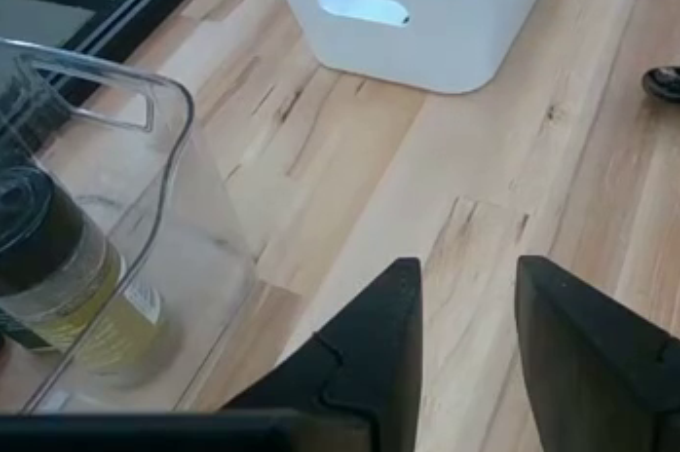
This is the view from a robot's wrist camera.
If the gripper slid straight sideways into the dark-lidded jar at 28,248, which side of the dark-lidded jar at 28,248, as the camera sees it, would not take the hit, right or left? Left.
Which sideways error, right or left from the camera's view, does the gripper have when the dark-lidded jar at 28,248 is the reference? Right.
